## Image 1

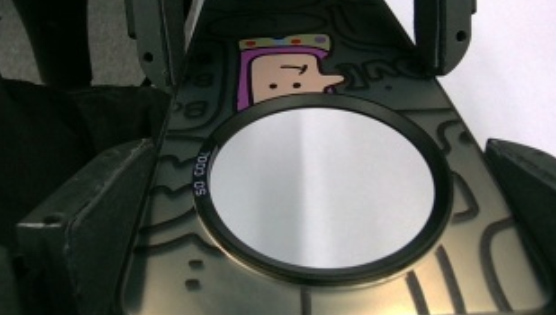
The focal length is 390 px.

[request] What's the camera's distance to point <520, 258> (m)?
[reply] 0.069 m
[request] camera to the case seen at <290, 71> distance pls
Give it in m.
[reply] 0.110 m
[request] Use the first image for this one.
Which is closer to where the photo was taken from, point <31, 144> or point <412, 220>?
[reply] point <412, 220>
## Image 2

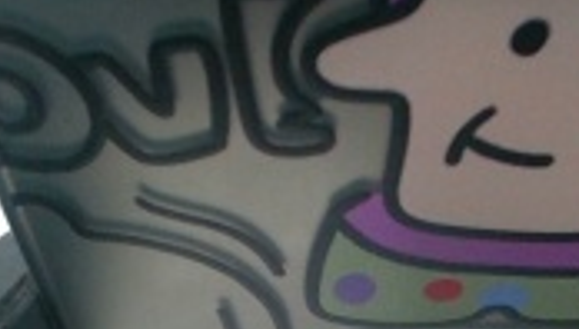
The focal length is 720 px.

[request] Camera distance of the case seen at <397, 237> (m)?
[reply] 0.057 m
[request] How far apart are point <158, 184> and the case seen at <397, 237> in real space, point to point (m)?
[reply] 0.019 m
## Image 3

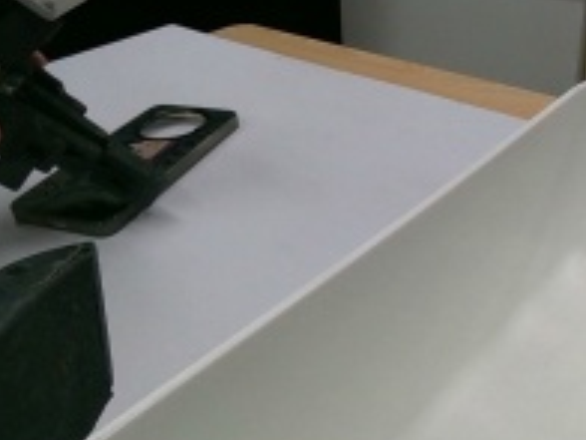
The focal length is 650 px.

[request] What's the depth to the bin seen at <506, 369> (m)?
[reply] 0.260 m
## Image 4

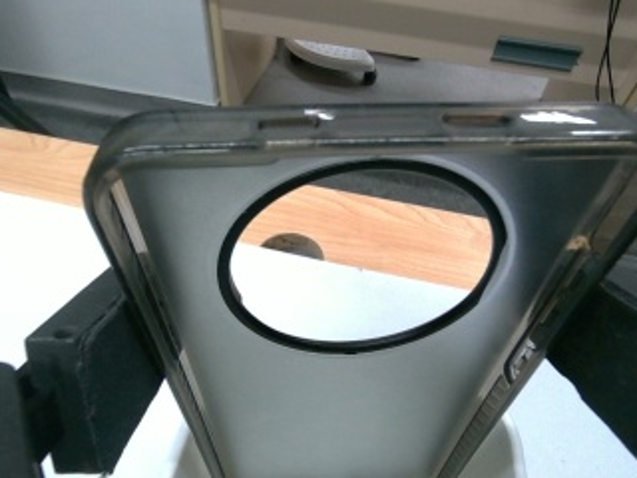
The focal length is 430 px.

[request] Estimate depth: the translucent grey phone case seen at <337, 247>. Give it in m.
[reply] 0.320 m
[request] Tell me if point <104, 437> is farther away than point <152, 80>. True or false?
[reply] false
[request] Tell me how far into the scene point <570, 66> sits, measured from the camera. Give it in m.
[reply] 1.152 m
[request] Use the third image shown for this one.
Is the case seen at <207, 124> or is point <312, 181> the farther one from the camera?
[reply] the case seen at <207, 124>
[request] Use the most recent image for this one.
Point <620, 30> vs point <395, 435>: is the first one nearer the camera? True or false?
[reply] false
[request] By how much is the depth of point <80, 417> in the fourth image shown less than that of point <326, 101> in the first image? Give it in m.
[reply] 0.033 m
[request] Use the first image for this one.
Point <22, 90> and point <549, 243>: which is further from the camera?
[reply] point <22, 90>
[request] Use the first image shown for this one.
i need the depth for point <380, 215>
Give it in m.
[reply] 0.076 m
